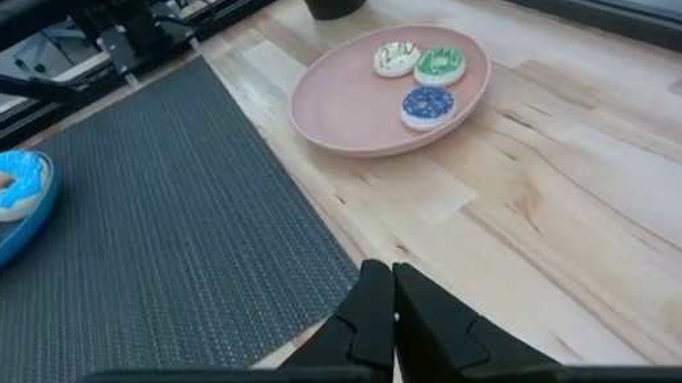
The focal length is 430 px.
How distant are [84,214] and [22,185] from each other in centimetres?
7.2

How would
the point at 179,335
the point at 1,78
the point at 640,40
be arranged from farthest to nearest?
the point at 1,78 → the point at 640,40 → the point at 179,335

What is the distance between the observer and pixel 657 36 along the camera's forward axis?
0.371 metres

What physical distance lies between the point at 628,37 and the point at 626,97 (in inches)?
3.45

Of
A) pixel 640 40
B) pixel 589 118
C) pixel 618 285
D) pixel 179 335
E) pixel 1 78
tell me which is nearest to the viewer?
pixel 618 285

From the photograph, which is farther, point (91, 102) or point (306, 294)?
point (91, 102)

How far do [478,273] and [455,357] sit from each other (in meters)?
0.233

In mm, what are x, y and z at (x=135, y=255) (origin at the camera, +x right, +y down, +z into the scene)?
(-186, 58, 387)

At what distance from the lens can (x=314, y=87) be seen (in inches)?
18.10

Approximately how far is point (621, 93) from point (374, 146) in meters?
0.210

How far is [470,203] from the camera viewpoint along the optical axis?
31.9cm

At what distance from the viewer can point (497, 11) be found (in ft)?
1.588

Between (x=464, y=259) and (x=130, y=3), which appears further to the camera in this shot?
(x=130, y=3)

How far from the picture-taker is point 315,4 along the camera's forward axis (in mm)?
580

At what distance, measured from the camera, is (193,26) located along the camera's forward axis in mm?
655

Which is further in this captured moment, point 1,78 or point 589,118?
point 1,78

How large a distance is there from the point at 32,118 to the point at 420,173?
1.884ft

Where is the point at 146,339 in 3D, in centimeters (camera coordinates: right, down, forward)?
(-14.8, 11.2, 32.0)

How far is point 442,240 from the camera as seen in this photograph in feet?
0.999

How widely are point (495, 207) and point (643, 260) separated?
3.80 inches

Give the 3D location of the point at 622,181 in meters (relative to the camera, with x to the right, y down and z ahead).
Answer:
(0.198, -0.007, 0.294)

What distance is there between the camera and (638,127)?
0.321m

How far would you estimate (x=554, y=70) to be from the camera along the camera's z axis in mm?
392
